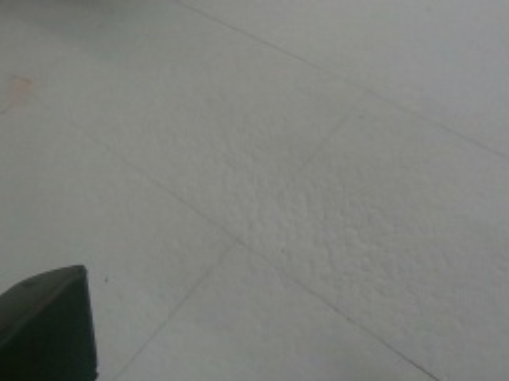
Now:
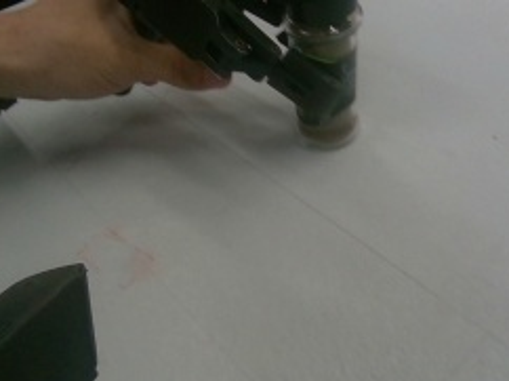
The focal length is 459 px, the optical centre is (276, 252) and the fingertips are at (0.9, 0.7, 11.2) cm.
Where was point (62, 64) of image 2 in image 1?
out of view
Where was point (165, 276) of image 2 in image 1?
[45, 96]
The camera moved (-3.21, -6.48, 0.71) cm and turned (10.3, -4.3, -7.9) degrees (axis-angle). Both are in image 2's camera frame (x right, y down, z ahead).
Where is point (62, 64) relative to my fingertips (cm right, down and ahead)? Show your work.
Same point in image 1: out of view, so can't triangulate
Estimated depth ≈ 24.4 cm
Right of the camera ≈ -11.5 cm
Down from the camera ≈ -10.1 cm
Offset = (right, down, depth) − fingertips = (-11.5, -10.1, 24.4) − (0.9, 0.7, 11.2) = (-12.4, -10.8, 13.2) cm
Between the fingers? no
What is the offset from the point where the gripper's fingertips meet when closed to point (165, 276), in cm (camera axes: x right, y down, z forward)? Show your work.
Same point in image 1: (45, 96)
Lens distortion: small
Corrected for the turn = (45, 96) rotated by (-10.3, 4.3, 7.9) degrees = (112, 162)
Parallax in y = 162 − 276 = -114 px
Pixels from centre = 162 − 252 = -90 px
Depth = (focal length × move down − pixels from centre × move ahead) / parallax = (459 × (-6.48) − (-90) × 0.71) / (-114) = (-2974.32 − (-63.9)) / (-114) = -2910.42 / (-114) = 25.5 cm
Right of the camera = (x − centre x) × depth / focal length = (165 − 276) × 25.5 / 459 = -6.2 cm
Down from the camera = (y − centre y) × depth / focal length = (276 − 252) × 25.5 / 459 = 1.3 cm
Offset = (right, down, depth) − fingertips = (-6.2, 1.3, 25.5) − (0.9, 0.7, 11.2) = (-7.1, 0.6, 14.3) cm
Between the fingers? no
